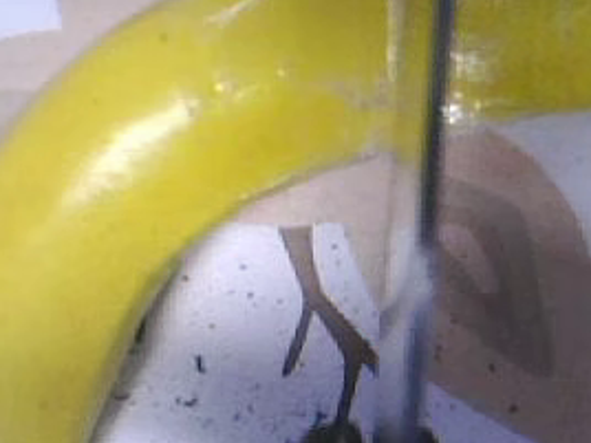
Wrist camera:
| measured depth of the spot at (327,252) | 186 millimetres |
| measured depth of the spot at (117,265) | 160 millimetres |
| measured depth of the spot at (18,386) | 169 millimetres |
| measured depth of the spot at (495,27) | 150 millimetres |
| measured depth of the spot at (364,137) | 157 millimetres |
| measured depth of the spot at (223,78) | 152 millimetres |
